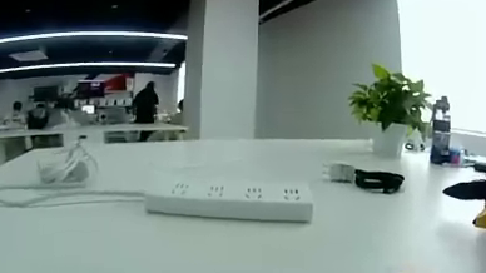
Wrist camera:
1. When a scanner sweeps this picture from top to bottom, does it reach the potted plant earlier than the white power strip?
yes
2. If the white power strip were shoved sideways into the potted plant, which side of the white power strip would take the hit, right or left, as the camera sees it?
right
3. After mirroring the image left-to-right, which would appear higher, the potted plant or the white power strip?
the potted plant
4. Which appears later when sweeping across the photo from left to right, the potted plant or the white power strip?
the potted plant
